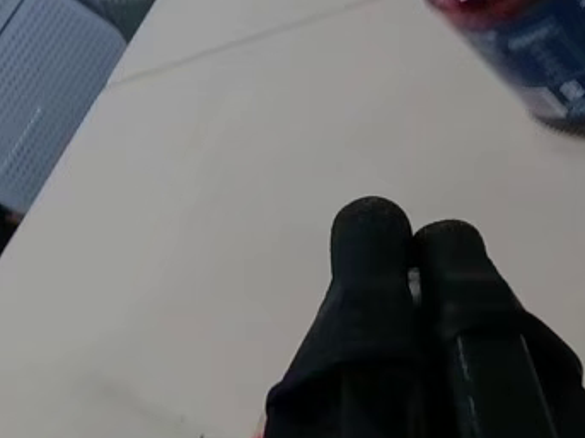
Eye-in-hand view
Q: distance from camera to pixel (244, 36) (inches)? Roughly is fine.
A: It's about 18 in away.
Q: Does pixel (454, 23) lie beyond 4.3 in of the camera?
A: yes
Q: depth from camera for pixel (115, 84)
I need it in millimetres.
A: It's 666 mm away.
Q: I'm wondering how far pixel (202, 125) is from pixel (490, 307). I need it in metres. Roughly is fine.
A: That's roughly 0.37 m.
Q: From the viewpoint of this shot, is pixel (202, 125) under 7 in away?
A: no
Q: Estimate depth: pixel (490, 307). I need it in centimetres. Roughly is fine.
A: Approximately 7 cm.
